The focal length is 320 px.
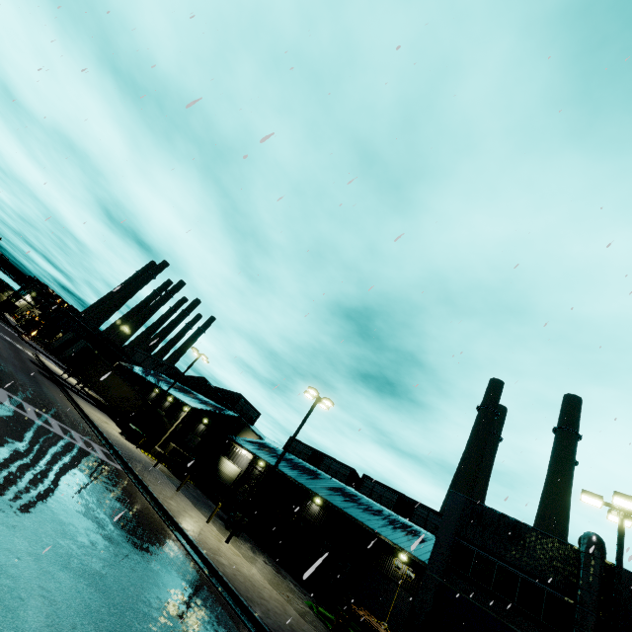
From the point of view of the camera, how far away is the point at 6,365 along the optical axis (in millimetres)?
22203

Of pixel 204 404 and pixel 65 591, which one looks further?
pixel 204 404

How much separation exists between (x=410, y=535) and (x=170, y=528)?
19.2 meters

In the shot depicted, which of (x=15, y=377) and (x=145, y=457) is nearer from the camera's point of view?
(x=15, y=377)

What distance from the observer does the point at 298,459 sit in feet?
121

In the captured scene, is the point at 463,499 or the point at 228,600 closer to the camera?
the point at 228,600

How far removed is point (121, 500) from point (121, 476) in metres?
4.15

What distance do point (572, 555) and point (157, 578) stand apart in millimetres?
20922

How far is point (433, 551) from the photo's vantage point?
1964 cm

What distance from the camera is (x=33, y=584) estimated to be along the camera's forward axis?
5566 mm

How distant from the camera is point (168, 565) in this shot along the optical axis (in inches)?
405

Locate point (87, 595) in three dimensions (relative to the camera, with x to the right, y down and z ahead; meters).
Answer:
(-4.53, 5.55, 6.26)

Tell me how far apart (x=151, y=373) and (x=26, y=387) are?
29.2m

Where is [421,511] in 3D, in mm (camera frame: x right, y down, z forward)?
(10250, 19007, 30797)

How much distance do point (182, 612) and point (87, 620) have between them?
3.41 metres

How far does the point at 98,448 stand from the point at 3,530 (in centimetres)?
1426

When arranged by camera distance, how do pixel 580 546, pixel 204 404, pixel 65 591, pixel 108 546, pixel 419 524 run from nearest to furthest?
pixel 65 591
pixel 108 546
pixel 580 546
pixel 419 524
pixel 204 404

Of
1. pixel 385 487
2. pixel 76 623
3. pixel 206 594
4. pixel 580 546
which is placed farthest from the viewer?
pixel 385 487

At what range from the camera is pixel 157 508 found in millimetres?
15344

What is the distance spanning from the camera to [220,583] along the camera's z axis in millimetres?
11727

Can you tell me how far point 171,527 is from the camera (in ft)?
45.8

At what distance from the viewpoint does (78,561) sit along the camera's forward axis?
711 cm

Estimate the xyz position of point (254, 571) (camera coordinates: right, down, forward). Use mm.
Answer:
(-3156, 13051, 16156)
